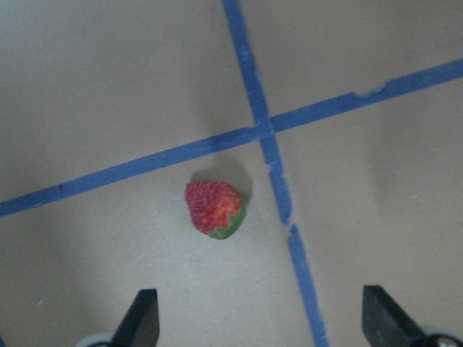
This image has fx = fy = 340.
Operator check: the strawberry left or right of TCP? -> Looks like left.
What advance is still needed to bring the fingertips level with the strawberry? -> 3.0 cm more.
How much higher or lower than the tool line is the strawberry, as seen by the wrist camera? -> Go 3.4 cm up.
